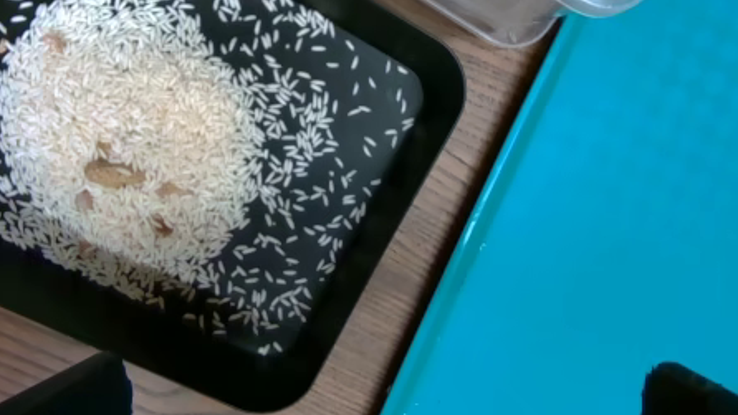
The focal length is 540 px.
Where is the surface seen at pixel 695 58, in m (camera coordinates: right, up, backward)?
(0.176, 0.080, -0.279)

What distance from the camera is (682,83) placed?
0.280 meters

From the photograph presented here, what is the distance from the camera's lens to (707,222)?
0.294m

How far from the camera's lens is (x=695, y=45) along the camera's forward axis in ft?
0.911

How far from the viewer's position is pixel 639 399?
1.008 feet

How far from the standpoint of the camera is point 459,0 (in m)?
0.260

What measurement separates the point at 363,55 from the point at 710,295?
23.9 centimetres

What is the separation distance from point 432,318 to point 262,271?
9.1 cm

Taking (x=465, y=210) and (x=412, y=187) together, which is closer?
(x=412, y=187)

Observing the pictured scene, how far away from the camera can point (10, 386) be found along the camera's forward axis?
271 millimetres

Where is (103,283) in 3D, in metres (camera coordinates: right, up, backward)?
(-0.129, -0.037, -0.265)

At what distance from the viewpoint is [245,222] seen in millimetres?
268

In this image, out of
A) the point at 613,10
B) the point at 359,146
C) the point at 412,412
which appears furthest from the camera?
the point at 412,412

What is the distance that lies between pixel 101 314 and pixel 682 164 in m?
0.310

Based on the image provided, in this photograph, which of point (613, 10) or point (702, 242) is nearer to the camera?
point (613, 10)

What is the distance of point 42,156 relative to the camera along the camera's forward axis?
0.253 m

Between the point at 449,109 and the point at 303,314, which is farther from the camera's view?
the point at 303,314

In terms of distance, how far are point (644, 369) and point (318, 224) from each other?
0.673ft

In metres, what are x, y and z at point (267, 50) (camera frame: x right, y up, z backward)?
(-0.048, 0.075, -0.257)

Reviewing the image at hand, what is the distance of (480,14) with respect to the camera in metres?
0.261

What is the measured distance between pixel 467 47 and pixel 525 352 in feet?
0.551

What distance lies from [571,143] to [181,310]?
218 millimetres

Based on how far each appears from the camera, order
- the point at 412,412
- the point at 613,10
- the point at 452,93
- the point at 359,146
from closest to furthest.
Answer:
the point at 613,10
the point at 452,93
the point at 359,146
the point at 412,412
